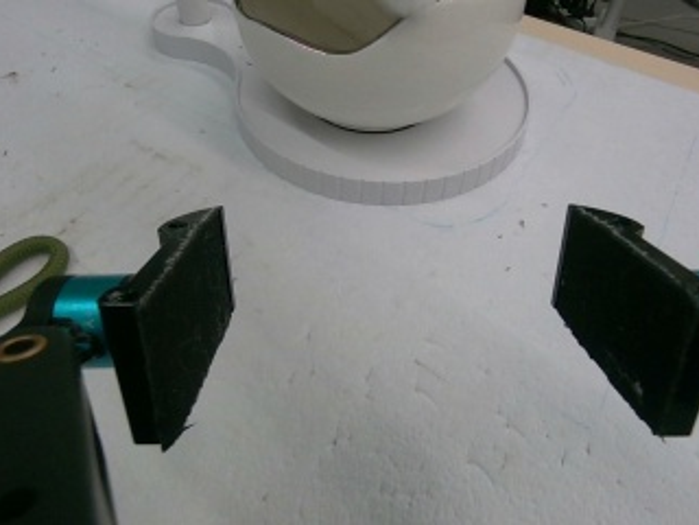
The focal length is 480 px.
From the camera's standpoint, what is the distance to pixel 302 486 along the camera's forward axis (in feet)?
0.50

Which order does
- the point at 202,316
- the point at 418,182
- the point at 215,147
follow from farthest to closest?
1. the point at 215,147
2. the point at 418,182
3. the point at 202,316

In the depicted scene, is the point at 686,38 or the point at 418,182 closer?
the point at 418,182

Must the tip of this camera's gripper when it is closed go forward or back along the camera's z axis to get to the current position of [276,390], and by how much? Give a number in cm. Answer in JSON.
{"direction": "forward", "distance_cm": 6.0}

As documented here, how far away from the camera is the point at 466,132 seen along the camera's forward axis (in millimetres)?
248

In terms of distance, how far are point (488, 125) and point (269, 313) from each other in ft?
0.50

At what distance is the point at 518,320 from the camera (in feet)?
0.63

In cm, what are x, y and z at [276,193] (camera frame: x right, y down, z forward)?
(-3.6, -3.4, 23.5)

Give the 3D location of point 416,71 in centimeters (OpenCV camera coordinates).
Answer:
(2.7, -7.7, 19.1)

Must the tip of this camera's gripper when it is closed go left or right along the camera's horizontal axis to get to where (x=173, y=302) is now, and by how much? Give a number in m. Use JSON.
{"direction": "left", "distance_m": 0.041}

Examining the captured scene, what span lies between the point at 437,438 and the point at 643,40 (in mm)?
2022

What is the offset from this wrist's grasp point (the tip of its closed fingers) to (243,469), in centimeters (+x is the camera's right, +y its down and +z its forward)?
(-4.5, 6.1, 4.4)

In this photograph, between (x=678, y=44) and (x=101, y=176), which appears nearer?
(x=101, y=176)

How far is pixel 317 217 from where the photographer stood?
0.741 feet

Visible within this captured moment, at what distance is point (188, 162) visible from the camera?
24.8cm

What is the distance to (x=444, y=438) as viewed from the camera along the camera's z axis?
0.534 ft

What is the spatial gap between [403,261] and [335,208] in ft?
0.14

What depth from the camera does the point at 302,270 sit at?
207 mm

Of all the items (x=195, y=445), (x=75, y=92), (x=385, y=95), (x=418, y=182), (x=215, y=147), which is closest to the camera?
(x=195, y=445)

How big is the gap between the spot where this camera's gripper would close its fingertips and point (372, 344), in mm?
77

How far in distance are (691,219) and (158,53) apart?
328 mm

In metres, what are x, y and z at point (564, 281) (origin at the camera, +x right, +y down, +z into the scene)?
(0.050, 0.004, 0.110)

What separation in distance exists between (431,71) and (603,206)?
11.3cm

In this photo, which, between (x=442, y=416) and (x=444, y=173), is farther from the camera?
(x=444, y=173)

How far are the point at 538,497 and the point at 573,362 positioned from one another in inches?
2.13

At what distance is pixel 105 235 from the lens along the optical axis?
217 mm

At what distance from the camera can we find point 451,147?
24.0 centimetres
